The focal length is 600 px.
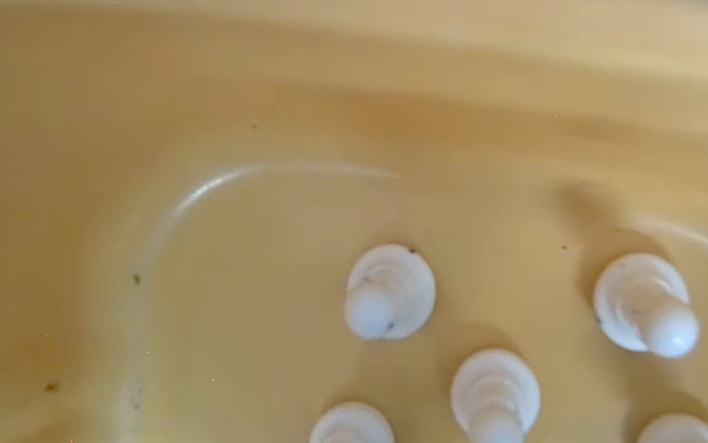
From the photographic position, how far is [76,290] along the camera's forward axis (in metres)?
0.120

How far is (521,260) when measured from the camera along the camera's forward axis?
0.105 meters

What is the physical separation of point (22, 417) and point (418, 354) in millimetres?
69

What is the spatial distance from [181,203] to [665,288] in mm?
87

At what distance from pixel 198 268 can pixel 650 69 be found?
0.096 meters

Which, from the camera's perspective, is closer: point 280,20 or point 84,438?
point 280,20

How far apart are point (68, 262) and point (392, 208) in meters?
0.058

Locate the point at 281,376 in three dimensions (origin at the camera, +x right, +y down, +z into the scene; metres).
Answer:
(-0.013, 0.028, 0.120)

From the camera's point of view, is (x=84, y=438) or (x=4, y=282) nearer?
(x=4, y=282)

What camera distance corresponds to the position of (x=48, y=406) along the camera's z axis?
119mm

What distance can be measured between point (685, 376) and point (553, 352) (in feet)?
0.077

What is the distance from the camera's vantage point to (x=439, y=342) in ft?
0.363

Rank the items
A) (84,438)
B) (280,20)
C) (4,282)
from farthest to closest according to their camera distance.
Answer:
(84,438) > (4,282) > (280,20)

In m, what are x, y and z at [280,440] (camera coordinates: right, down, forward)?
(-0.013, 0.040, 0.121)

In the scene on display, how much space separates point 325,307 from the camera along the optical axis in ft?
0.380

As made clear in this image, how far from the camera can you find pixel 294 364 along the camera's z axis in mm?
119

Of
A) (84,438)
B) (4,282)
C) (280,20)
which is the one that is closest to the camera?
(280,20)

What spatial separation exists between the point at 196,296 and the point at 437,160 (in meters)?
0.053

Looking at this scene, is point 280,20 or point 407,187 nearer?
point 280,20

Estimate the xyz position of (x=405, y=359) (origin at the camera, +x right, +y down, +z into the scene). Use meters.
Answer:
(0.010, 0.024, 0.113)

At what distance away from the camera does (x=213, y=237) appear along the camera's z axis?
0.120 metres

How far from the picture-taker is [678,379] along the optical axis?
10.0 cm

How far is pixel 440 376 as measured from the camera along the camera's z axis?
0.111m
